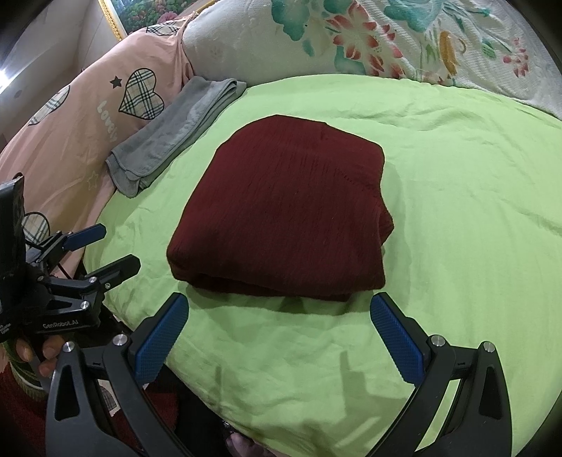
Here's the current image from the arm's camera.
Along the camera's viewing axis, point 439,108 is 294 mm out.
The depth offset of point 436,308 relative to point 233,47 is -350 mm.
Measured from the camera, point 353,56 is 408 mm away.
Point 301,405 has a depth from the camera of 145 mm.
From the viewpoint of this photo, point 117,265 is 140 mm away.
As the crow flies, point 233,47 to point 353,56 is 373 mm.
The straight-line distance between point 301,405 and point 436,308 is 144 mm.
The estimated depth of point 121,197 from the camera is 497 mm.
